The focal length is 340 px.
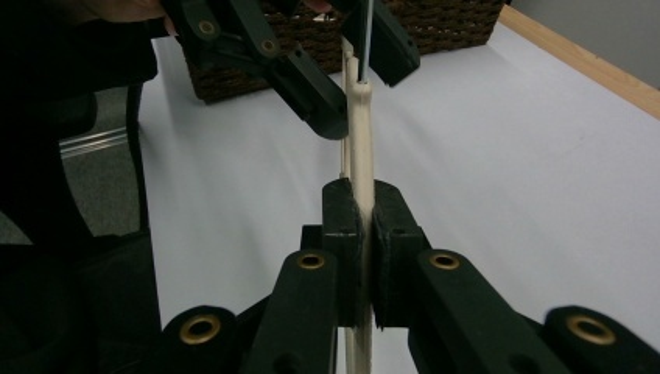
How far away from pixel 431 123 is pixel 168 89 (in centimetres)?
29.0

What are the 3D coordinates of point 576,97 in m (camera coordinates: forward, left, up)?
(0.374, -0.276, 0.099)

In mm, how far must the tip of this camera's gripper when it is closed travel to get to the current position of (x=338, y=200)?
21

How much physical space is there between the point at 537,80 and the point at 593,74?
11.0 cm

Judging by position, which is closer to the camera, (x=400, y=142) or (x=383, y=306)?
(x=383, y=306)

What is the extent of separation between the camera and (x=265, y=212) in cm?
27.1

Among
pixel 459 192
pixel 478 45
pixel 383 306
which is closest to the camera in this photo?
pixel 383 306

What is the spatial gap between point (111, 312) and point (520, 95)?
0.498 metres

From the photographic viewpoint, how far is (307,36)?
34.5cm

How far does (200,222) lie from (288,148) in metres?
0.104

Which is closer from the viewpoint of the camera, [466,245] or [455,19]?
[466,245]

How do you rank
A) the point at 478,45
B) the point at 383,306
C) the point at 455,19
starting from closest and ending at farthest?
the point at 383,306 < the point at 455,19 < the point at 478,45

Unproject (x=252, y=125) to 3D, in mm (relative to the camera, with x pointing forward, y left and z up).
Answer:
(339, 77, 61)

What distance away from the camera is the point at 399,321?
0.261 feet

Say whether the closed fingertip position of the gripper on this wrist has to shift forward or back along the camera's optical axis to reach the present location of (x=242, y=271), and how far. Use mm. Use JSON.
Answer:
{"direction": "forward", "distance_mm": 126}

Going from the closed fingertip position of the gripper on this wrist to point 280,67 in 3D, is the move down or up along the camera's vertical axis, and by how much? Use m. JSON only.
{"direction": "up", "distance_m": 0.054}

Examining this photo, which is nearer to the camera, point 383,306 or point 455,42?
point 383,306

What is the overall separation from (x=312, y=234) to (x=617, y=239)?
0.285 m

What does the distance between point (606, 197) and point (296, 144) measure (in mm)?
273

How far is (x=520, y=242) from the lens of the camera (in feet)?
0.839

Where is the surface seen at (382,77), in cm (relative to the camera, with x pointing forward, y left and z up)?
(17.2, -2.7, 5.6)

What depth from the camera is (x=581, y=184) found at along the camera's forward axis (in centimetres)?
29.3

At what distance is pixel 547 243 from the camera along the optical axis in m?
0.255

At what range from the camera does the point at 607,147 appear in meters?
0.323

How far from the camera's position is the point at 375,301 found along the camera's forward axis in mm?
84

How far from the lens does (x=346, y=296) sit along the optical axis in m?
0.077

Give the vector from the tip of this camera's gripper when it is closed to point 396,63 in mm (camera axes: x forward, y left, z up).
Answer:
(48, -23, 65)
